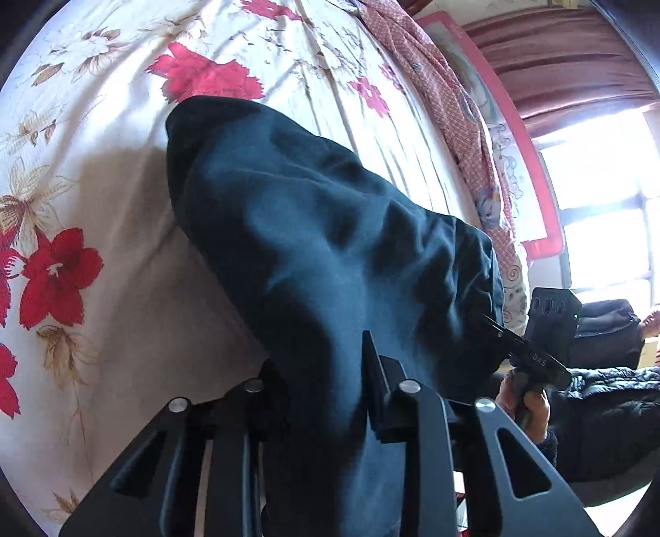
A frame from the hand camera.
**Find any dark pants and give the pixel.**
<312, 230>

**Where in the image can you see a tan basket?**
This image doesn't seem to have a tan basket in it.

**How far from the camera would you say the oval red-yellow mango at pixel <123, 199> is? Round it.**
I don't see any oval red-yellow mango in this image.

